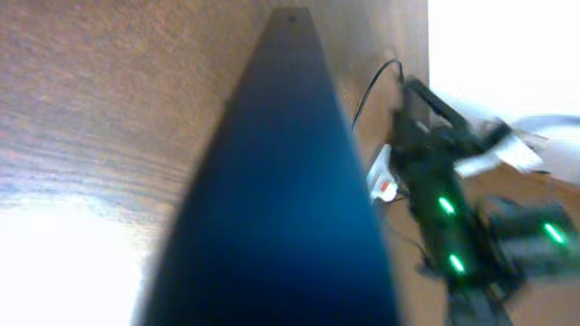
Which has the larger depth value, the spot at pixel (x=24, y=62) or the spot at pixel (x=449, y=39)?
The spot at pixel (x=449, y=39) is the farther one.
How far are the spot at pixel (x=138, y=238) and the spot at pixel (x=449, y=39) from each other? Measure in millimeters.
Roughly 568mm.
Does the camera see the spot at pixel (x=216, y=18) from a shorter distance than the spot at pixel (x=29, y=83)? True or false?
false
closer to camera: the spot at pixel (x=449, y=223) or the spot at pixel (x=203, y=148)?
Should be the spot at pixel (x=203, y=148).
